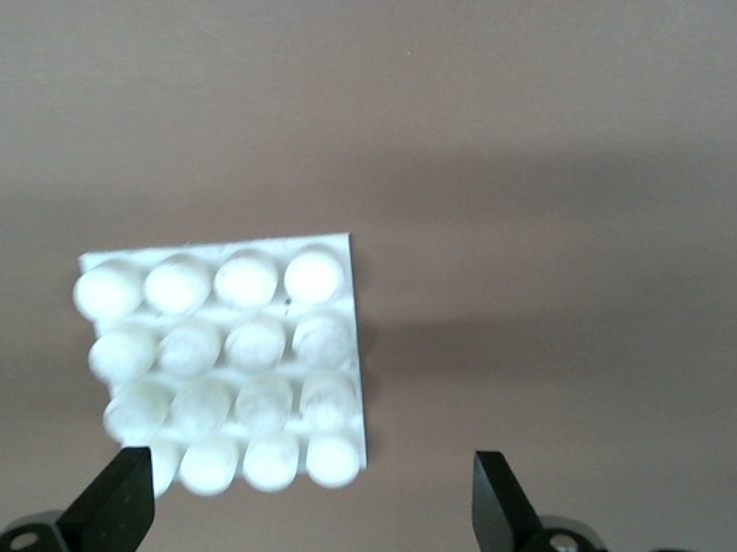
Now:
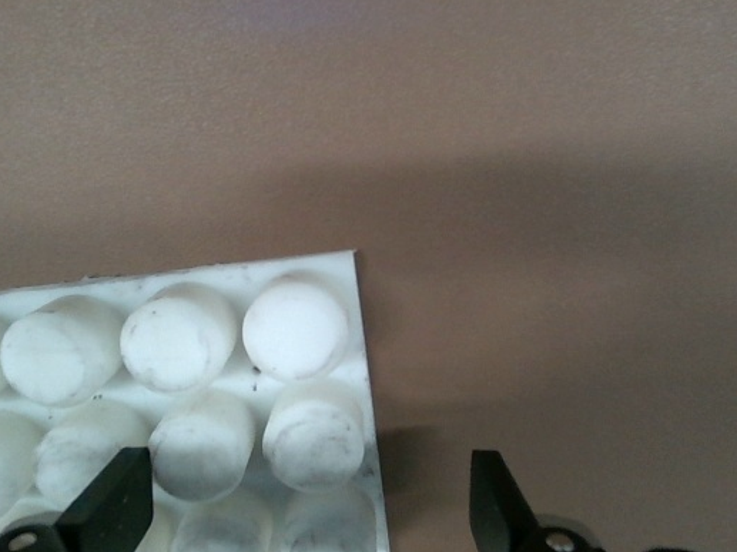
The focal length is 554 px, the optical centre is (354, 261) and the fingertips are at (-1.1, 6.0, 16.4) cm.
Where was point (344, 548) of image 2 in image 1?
[337, 405]
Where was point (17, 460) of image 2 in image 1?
[147, 349]
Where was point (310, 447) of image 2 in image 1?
[319, 344]
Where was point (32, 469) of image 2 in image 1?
[158, 354]
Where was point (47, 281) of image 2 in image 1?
[165, 244]
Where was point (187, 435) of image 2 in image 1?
[251, 335]
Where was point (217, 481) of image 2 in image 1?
[265, 363]
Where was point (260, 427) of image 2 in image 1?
[290, 333]
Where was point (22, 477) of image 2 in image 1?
[149, 359]
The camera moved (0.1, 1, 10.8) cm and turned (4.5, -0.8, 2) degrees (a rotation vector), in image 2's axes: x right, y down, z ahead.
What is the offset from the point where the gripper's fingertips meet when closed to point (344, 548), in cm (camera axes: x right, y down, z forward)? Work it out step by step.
Same point in image 1: (337, 405)
Lens distortion: small
Corrected for the turn = (337, 405) rotated by (-4.5, 0.8, -2) degrees = (350, 453)
Shift in y = 453 − 548 = -95 px
Pixels from centre = 453 − 261 = 192 px
Depth = (focal length × move down − pixels from centre × move ahead) ÷ shift = (554 × 1 − 192 × 10.8) ÷ (-95) = (554 − 2073.6) ÷ (-95) = -1519.6 ÷ (-95) = 16.0 cm
Right of the camera = (x − centre x) × depth ÷ focal length = (344 − 354) × 16.0 ÷ 554 = -0.3 cm
Down from the camera = (y − centre y) × depth ÷ focal length = (548 − 261) × 16.0 ÷ 554 = 8.3 cm
Offset = (right, down, depth) − fingertips = (-0.3, 8.3, 16.0) − (-1.1, 6.0, 16.4) = (0.8, 2.3, -0.4) cm
Between the fingers? no
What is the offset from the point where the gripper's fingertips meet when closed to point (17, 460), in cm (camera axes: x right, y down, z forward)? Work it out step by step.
Same point in image 1: (147, 349)
Lens distortion: small
Corrected for the turn = (147, 349) rotated by (-4.5, 0.8, -2) degrees = (156, 401)
Shift in x = 156 − 17 = 139 px
Pixels from centre = 156 − 354 = -198 px
Depth = (focal length × move right − pixels from centre × move ahead) ÷ shift = (554 × 0.1 − (-198) × 10.8) ÷ 139 = (55.4 − (-2138.4)) ÷ 139 = 2193.8 ÷ 139 = 15.8 cm
Right of the camera = (x − centre x) × depth ÷ focal length = (17 − 354) × 15.8 ÷ 554 = -9.6 cm
Down from the camera = (y − centre y) × depth ÷ focal length = (460 − 261) × 15.8 ÷ 554 = 5.7 cm
Offset = (right, down, depth) − fingertips = (-9.6, 5.7, 15.8) − (-1.1, 6.0, 16.4) = (-8.5, -0.3, -0.6) cm
Between the fingers? no
